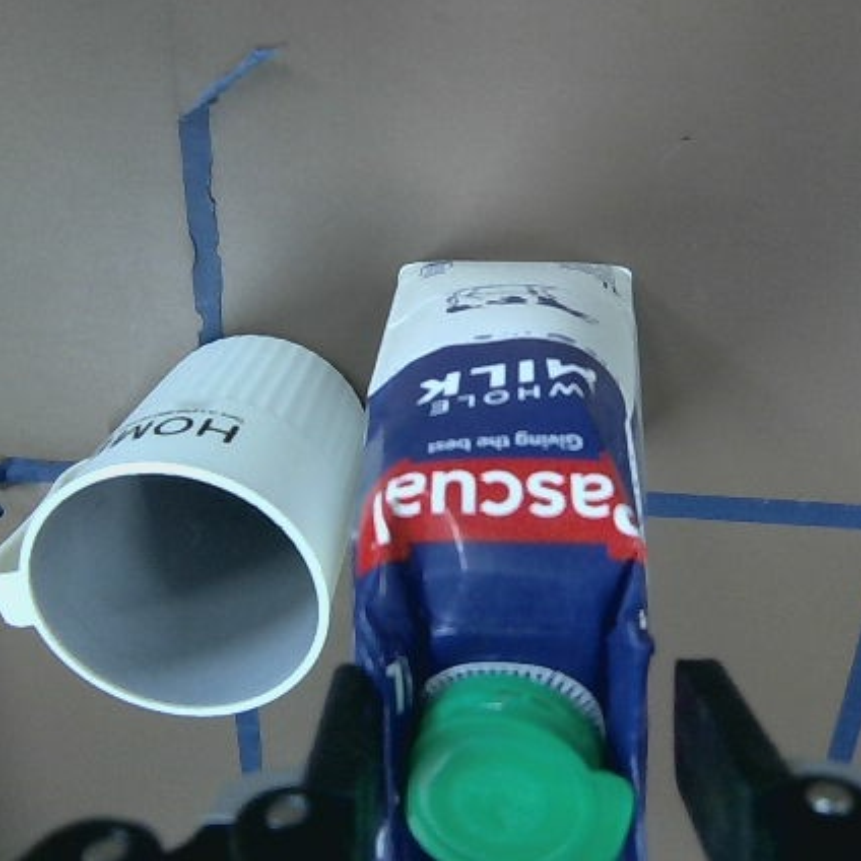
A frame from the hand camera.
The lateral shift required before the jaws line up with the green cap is 0.4 centimetres to the left.
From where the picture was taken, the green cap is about 13.4 centimetres away.
